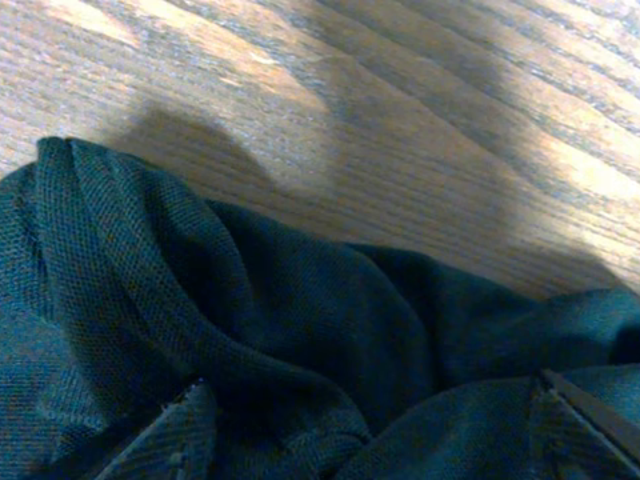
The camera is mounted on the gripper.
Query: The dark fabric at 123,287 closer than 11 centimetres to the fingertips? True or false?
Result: True
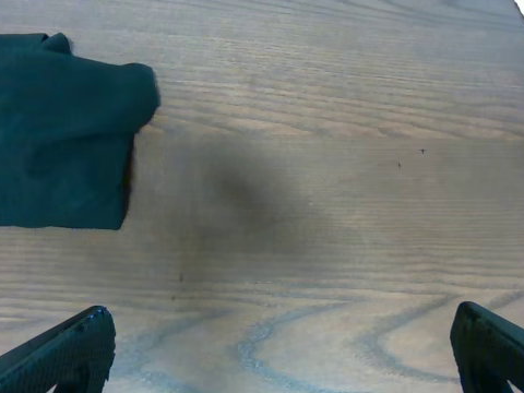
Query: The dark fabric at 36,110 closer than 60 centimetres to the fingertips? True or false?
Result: True
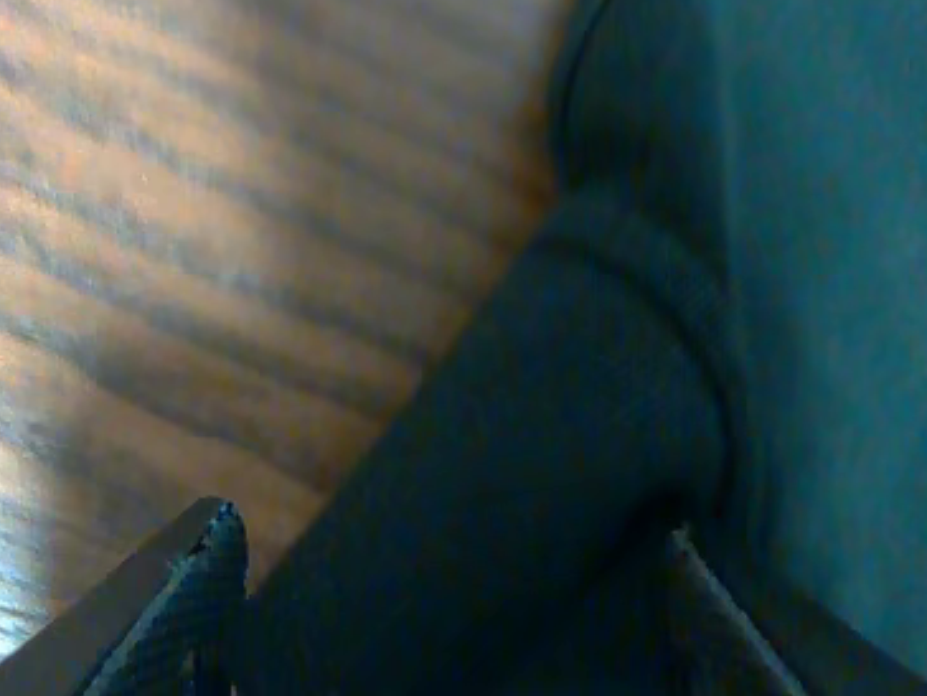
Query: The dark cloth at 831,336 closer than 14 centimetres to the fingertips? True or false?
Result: True
